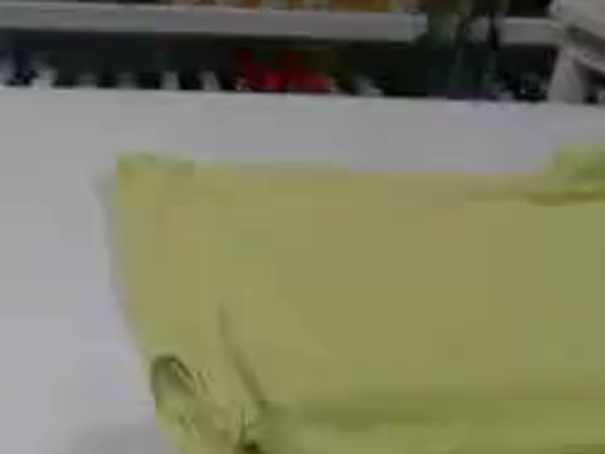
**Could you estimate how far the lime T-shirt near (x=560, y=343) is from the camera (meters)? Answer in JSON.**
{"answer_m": 0.334}

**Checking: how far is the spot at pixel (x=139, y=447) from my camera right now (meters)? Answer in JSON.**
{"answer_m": 0.250}

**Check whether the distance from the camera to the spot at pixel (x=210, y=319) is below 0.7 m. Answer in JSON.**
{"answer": true}

